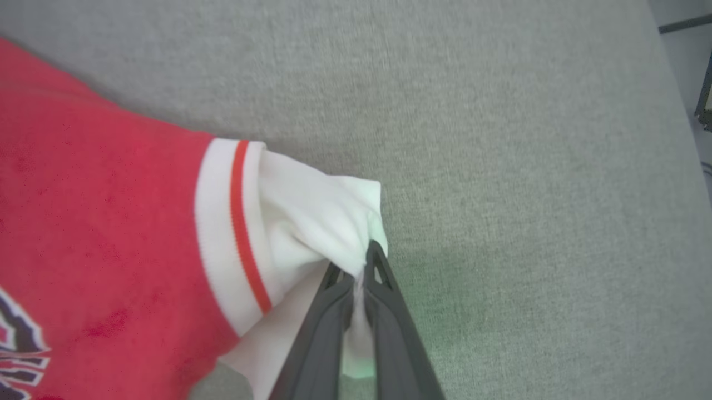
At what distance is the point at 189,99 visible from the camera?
13.4 centimetres

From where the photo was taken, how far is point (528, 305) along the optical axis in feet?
0.452

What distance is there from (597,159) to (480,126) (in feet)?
0.245

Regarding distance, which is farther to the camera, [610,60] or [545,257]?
[610,60]

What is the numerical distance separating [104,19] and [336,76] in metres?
0.126

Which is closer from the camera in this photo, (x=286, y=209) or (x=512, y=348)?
(x=286, y=209)

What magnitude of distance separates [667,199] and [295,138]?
0.726 ft

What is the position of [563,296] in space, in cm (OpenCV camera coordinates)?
(10.7, 5.0, 14.1)

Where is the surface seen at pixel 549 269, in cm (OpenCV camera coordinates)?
(10.0, 3.6, 14.1)

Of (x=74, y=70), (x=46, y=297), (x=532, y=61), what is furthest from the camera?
(x=532, y=61)

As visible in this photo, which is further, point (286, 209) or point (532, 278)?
point (532, 278)

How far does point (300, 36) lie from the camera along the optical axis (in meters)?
0.146

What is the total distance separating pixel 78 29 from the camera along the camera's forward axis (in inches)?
5.34

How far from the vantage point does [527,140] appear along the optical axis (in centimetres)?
15.1

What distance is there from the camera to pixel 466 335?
0.132 metres

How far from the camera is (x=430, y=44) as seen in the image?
154 mm

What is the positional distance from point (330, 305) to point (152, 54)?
154mm

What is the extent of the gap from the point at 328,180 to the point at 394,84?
0.069 meters

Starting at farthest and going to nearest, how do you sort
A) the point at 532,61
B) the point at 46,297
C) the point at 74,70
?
the point at 532,61, the point at 74,70, the point at 46,297

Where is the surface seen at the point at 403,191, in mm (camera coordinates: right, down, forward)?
(23, -4, 138)

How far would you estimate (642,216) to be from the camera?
154 millimetres

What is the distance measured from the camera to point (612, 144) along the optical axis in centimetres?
16.0

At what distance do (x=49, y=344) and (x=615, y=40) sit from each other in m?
0.336
